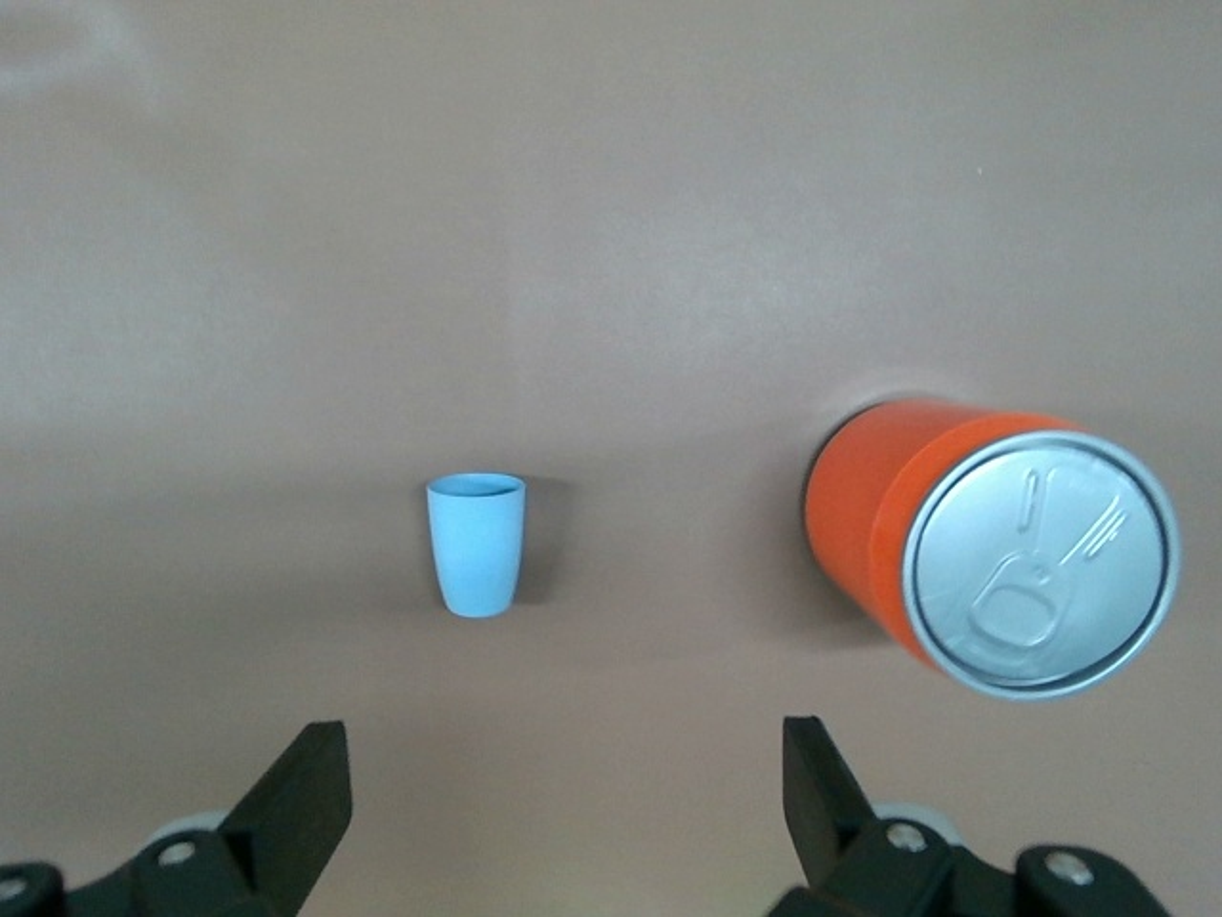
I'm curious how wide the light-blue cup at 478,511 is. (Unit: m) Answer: 0.074 m
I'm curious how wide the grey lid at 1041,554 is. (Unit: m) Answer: 0.163 m
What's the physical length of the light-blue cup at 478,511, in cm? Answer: 12.0 cm
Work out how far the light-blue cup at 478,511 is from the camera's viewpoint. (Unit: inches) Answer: 23.0 in
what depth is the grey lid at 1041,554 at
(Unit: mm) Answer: 434 mm
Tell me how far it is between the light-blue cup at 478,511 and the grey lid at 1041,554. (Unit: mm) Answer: 391 mm
